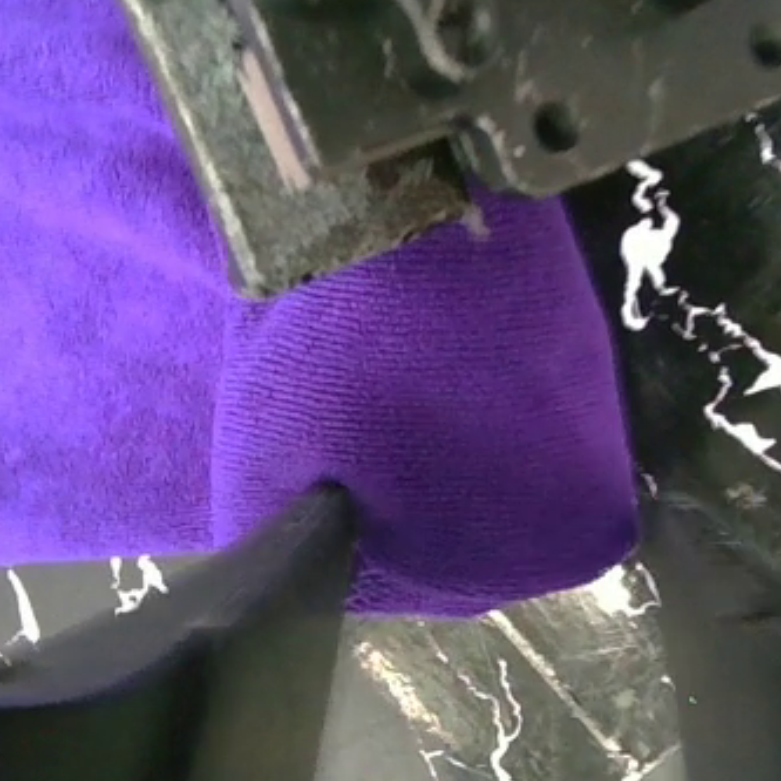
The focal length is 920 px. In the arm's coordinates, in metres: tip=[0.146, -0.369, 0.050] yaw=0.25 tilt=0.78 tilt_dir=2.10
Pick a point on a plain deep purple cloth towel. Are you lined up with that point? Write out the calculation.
Plain deep purple cloth towel: at (17, 369)
Where the gripper would land if it went straight down: (500, 518)
Gap right in the image: about -0.127 m
Gap up in the image: about 0.016 m
Image right, in the arm's axes = (cos(yaw), sin(yaw)) = (cos(0.25), sin(0.25)) = (0.969, 0.247)
Image up, in the arm's axes = (-sin(yaw), cos(yaw)) = (-0.247, 0.969)
Move = gap right * image right + gap up * image up = -0.127 * (0.969, 0.247) + 0.016 * (-0.247, 0.969) = (-0.127, -0.016) m
Goal = tip + move = (0.146, -0.369) + (-0.127, -0.016) = (0.019, -0.385) m
Length of the move = sqrt((-0.127)^2 + (-0.016)^2) = 0.128 m
Lined up (within 0.02 m)? 0.128 >= 0.02, so no
